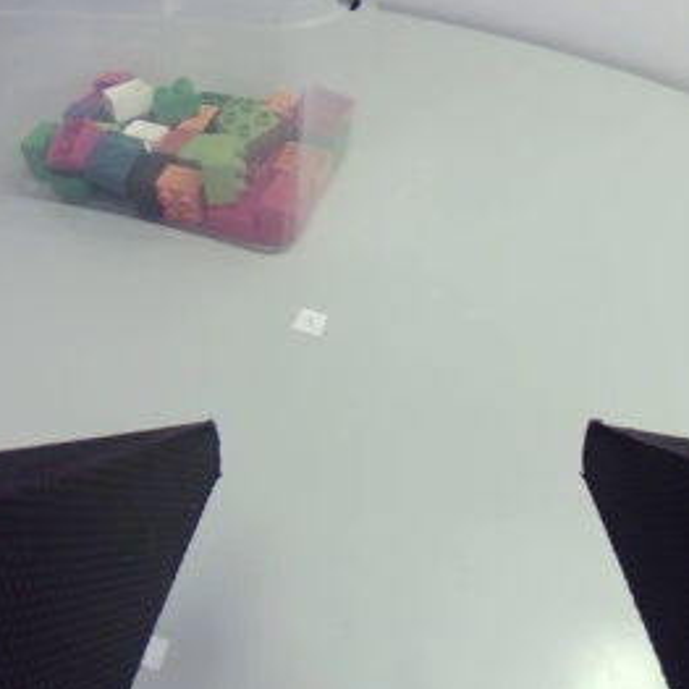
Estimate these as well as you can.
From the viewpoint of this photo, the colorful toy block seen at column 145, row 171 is 13.0 in away.
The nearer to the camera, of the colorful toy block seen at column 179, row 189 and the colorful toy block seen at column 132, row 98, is the colorful toy block seen at column 132, row 98.
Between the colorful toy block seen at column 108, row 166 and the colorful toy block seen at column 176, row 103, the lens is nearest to the colorful toy block seen at column 176, row 103.
